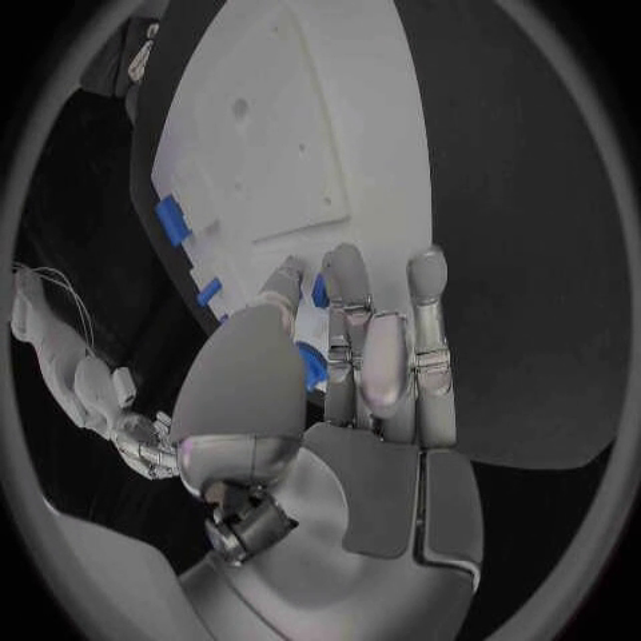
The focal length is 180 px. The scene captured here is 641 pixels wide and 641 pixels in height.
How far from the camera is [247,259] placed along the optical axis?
18.5 cm

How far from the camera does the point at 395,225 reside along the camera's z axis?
0.095 metres

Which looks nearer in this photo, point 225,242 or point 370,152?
point 370,152

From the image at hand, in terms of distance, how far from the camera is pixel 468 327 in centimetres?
10.8

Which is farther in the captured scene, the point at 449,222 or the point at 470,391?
the point at 470,391

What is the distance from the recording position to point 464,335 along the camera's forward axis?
0.113 meters

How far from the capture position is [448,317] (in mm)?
114

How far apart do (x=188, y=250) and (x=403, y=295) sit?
346 millimetres

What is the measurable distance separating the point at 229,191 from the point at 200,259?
17.0 centimetres

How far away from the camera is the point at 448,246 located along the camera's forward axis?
0.087m

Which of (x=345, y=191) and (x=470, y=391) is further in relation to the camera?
(x=470, y=391)

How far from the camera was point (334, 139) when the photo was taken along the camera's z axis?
81mm

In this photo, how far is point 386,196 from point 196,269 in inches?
12.87

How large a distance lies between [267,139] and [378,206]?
7.9cm

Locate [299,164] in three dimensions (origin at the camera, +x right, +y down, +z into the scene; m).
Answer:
(-0.014, -0.075, 0.092)

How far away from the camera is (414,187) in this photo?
78 millimetres

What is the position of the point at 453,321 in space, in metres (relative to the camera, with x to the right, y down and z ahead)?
(0.097, 0.000, 0.112)

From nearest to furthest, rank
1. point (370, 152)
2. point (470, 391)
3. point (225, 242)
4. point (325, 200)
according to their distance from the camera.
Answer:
point (370, 152)
point (325, 200)
point (470, 391)
point (225, 242)

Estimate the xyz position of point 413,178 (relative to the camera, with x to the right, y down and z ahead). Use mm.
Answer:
(47, -60, 75)

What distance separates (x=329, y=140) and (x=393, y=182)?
0.128ft

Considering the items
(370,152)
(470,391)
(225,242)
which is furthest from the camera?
(225,242)

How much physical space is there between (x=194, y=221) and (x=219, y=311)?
180 millimetres

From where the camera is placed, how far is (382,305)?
13.1 centimetres
